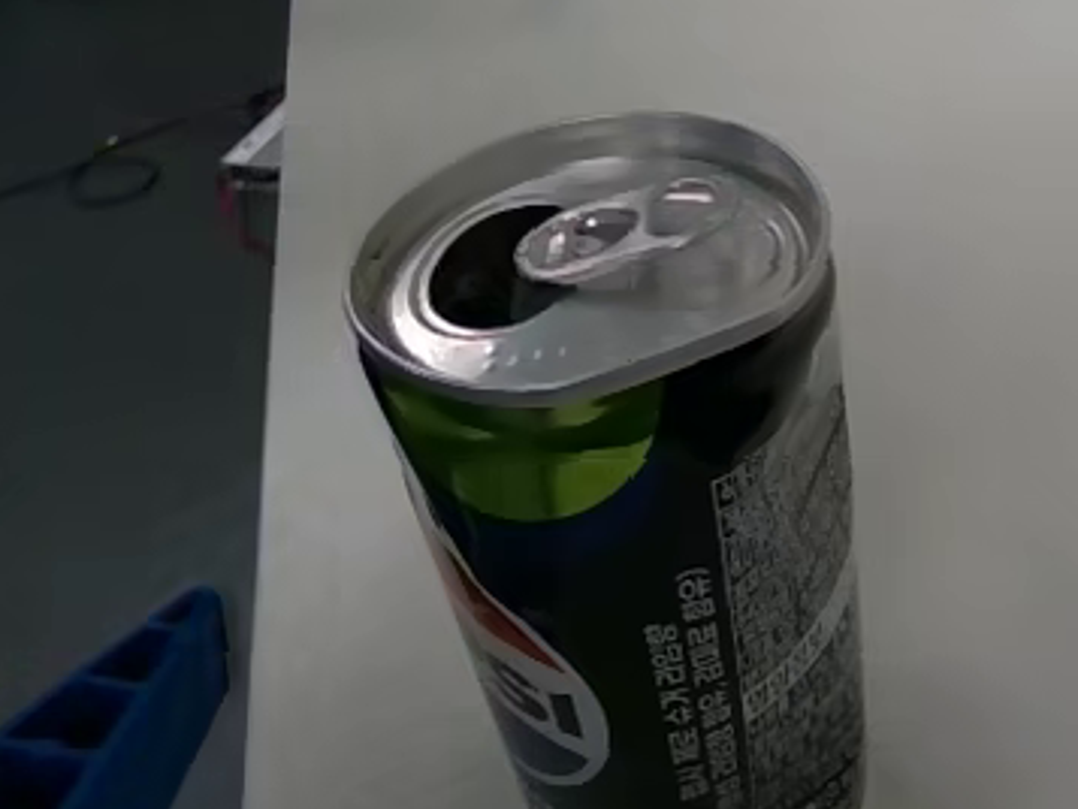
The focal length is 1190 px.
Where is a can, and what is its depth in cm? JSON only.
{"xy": [620, 418], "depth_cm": 11.1}
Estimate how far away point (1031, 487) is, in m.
0.225
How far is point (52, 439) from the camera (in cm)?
162.0
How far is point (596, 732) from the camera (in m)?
0.137
